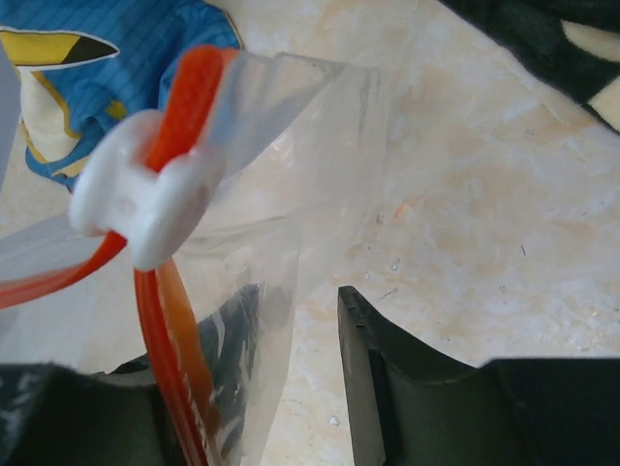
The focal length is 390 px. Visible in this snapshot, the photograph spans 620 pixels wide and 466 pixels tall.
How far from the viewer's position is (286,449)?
34.6 cm

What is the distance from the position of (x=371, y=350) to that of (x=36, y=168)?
1.695 ft

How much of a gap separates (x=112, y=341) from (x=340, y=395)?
26.7 centimetres

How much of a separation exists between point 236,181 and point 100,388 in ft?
1.075

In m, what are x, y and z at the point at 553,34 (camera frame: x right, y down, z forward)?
(0.160, -0.130, 0.251)

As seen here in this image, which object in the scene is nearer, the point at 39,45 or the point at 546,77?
the point at 546,77

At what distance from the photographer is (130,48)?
32.7 centimetres

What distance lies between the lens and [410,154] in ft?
0.986

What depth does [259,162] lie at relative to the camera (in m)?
0.348

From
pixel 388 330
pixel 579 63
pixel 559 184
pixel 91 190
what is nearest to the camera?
pixel 91 190

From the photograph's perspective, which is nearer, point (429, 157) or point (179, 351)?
point (179, 351)

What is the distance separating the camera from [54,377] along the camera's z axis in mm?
33

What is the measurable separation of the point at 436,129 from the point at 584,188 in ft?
0.350

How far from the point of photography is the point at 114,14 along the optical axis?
324mm

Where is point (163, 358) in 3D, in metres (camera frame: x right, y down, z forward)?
(-0.029, 0.025, 0.076)

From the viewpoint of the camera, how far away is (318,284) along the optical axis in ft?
1.086

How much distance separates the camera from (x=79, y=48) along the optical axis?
30.9 centimetres

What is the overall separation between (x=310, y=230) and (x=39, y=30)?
0.271 metres

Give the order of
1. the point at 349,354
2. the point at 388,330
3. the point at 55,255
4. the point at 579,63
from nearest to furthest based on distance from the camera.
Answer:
the point at 388,330 < the point at 349,354 < the point at 579,63 < the point at 55,255

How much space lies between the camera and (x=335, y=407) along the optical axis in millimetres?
327

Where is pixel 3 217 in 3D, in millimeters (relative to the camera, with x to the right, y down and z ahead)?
(-403, -20, 499)

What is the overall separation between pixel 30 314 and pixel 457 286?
1.641 feet

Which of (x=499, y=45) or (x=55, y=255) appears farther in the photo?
(x=55, y=255)
